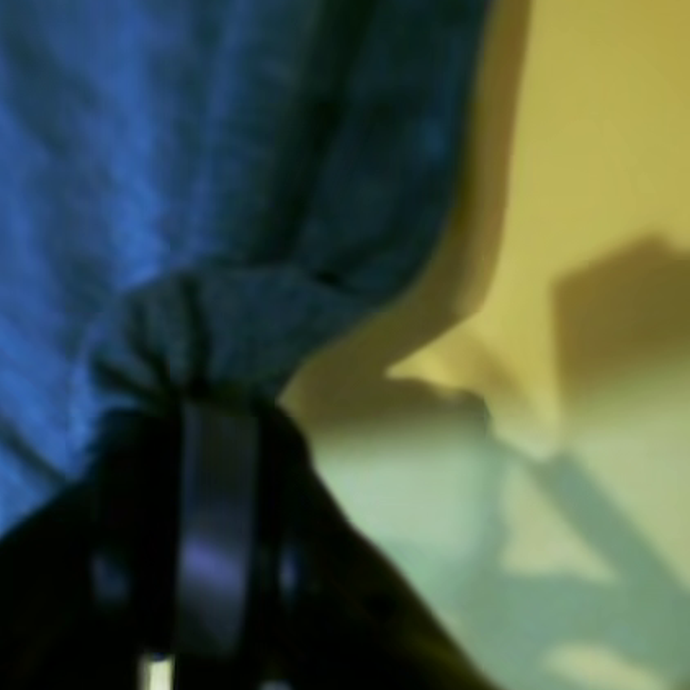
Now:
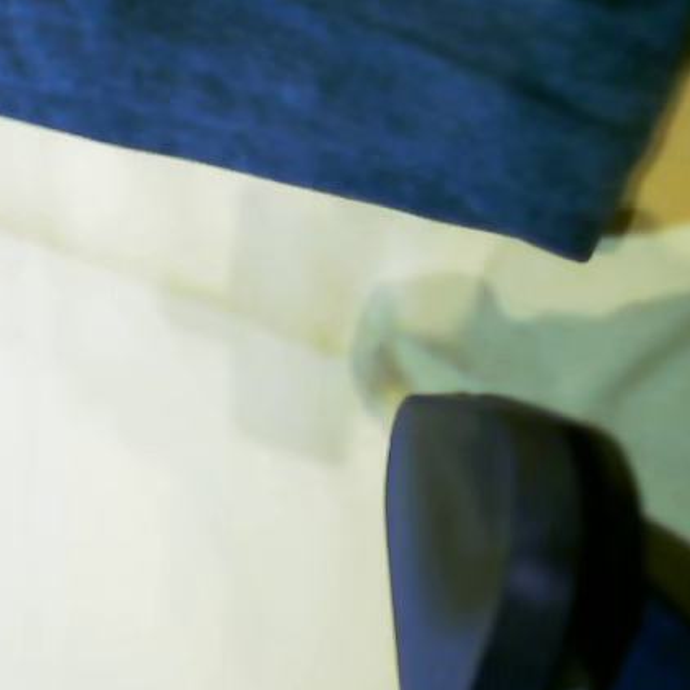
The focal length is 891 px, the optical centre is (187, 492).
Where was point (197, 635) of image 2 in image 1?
out of view
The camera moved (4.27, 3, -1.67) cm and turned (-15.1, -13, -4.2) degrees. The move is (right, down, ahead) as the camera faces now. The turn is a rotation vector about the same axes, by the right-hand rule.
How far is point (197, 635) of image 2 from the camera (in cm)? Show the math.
In image 1: out of view, so can't triangulate
Depth ≈ 28.3 cm
